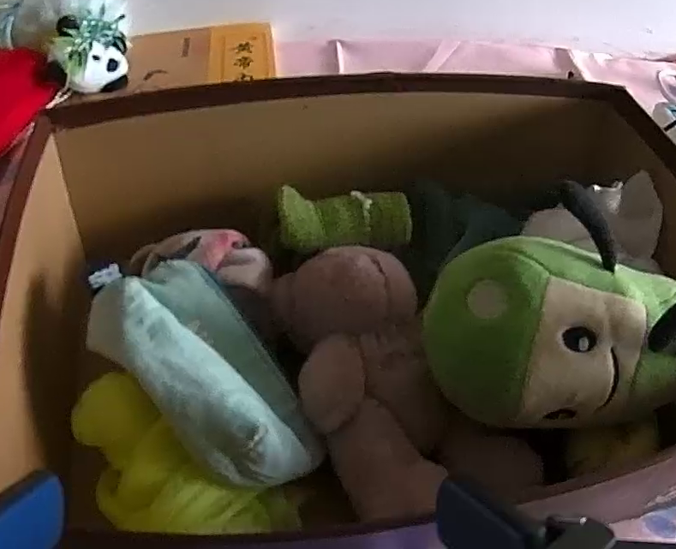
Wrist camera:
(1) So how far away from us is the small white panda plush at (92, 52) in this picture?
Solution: 0.446m
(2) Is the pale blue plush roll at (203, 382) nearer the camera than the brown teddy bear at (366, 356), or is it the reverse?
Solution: the pale blue plush roll
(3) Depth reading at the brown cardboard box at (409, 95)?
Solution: 0.315m
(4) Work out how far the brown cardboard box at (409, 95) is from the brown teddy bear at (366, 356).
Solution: 0.135m
